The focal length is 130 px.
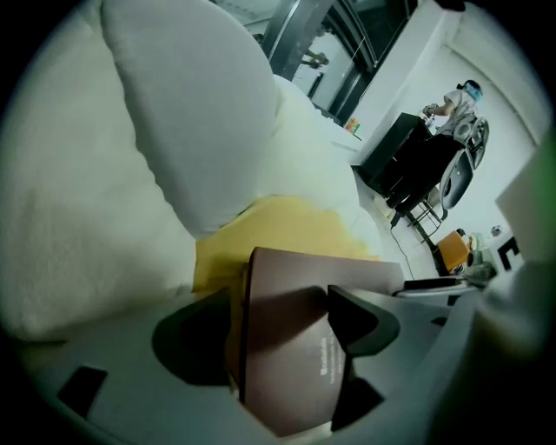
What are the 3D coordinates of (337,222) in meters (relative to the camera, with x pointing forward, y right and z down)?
(0.285, 0.136, -0.007)

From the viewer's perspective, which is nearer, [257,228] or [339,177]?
[257,228]

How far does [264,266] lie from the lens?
105 mm

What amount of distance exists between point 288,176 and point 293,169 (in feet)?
0.051

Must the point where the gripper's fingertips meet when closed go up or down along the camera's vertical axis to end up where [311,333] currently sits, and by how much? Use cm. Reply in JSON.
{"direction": "down", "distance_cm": 4.0}

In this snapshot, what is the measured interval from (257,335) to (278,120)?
276mm

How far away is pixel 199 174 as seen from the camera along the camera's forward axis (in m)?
0.120

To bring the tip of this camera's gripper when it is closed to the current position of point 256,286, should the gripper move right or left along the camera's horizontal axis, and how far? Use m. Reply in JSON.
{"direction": "left", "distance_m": 0.025}

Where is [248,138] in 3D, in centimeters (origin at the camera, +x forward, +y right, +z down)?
(15.1, -3.8, -11.3)

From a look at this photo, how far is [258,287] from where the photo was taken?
98mm

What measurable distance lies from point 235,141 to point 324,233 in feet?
0.674

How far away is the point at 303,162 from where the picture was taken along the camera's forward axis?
9.27 inches

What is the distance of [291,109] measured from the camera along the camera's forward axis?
0.621 ft

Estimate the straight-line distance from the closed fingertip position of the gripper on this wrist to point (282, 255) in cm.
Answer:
2.7

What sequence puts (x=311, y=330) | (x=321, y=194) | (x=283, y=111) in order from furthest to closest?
(x=321, y=194)
(x=283, y=111)
(x=311, y=330)

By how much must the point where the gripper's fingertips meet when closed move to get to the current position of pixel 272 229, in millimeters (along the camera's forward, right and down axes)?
(86, -17, -46)

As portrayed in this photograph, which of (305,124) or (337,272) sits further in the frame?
(305,124)

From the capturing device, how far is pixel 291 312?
3.73 inches

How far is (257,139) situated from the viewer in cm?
16.4

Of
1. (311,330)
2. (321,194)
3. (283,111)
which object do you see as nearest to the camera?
(311,330)

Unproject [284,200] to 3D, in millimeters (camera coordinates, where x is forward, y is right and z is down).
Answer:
(242, 12, -46)

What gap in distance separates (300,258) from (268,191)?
0.525 feet

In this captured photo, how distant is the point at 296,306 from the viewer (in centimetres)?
9.7

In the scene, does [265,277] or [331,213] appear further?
[331,213]

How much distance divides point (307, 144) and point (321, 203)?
130 mm

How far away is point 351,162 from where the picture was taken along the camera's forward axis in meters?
1.212

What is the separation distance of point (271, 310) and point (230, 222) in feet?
0.440
